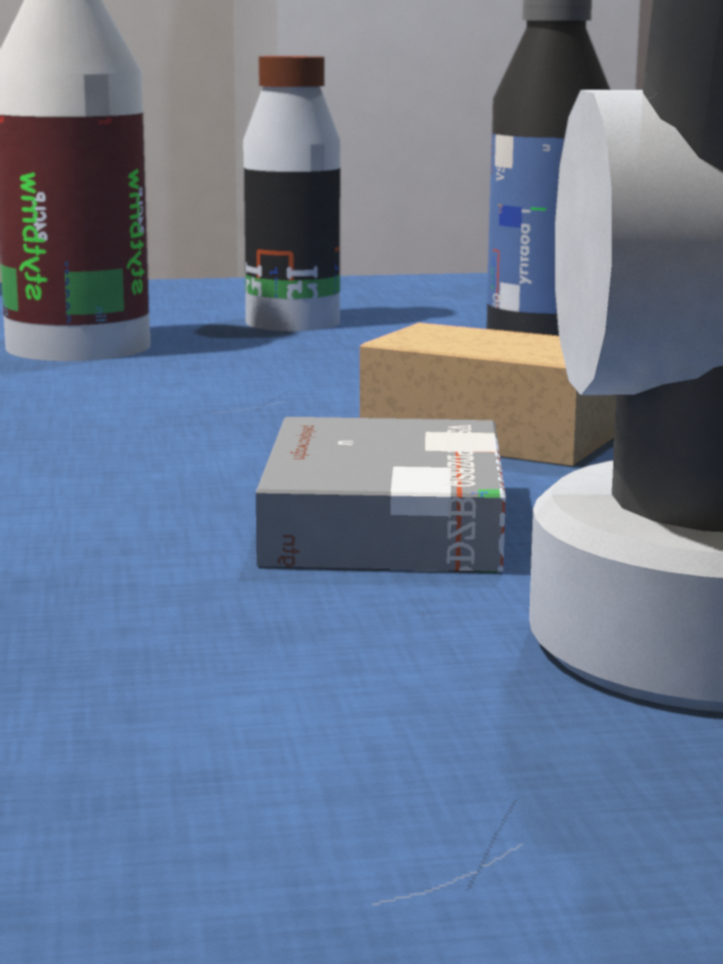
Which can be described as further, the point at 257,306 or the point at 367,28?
the point at 367,28

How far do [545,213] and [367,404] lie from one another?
0.188 metres

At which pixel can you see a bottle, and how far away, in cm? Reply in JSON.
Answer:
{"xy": [292, 200], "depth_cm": 72.6}

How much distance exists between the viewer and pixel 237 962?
0.811 ft

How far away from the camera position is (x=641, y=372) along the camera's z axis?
0.333m

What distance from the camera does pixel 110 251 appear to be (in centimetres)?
66.9

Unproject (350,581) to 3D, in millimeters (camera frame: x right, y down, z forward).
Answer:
(-3, 26, 414)

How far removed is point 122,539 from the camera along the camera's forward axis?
446mm

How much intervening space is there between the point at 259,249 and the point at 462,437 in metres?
0.293

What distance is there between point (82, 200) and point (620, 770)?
42.0 cm

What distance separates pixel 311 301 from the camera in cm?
74.1

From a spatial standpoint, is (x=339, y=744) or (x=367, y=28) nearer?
(x=339, y=744)

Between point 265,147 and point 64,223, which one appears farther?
point 265,147

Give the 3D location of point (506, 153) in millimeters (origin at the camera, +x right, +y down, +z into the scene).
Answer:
(63, -142, 698)

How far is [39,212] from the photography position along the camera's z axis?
0.659 metres

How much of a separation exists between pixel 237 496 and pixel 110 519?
0.138 ft

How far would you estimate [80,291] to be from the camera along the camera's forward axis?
66.8 cm

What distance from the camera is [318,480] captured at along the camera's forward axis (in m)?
0.426
